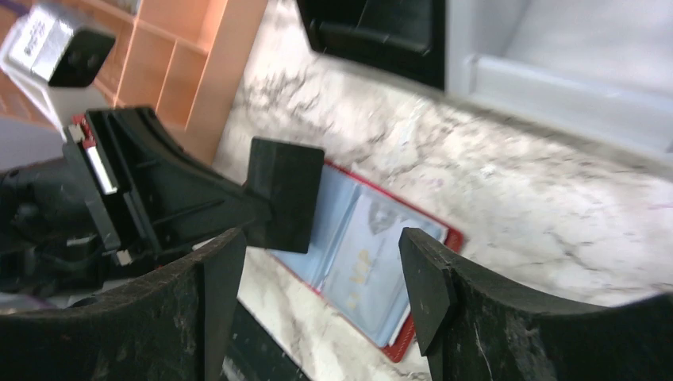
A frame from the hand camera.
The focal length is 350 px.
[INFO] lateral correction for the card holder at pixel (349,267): Right.
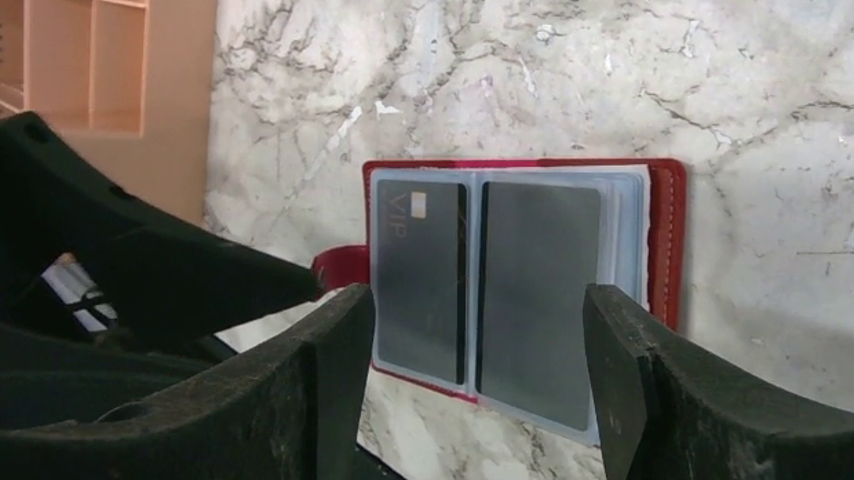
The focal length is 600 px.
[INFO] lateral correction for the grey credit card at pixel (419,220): Left.
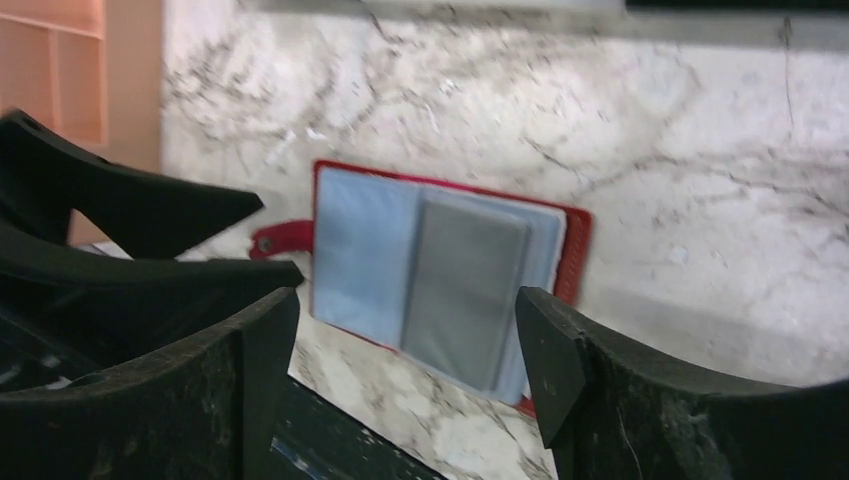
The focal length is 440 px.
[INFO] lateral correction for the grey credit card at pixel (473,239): Right.
